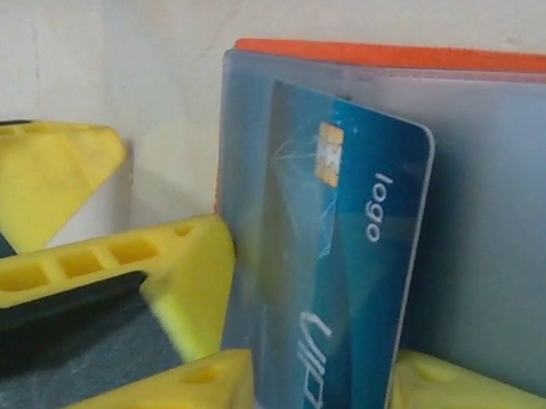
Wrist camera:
* **the teal-blue credit card at pixel 346,296 in-plane gripper correction:** 0.2in to the right, then 0.7in up
* **lens-to-teal-blue credit card at pixel 346,296 distance:** 3.5in
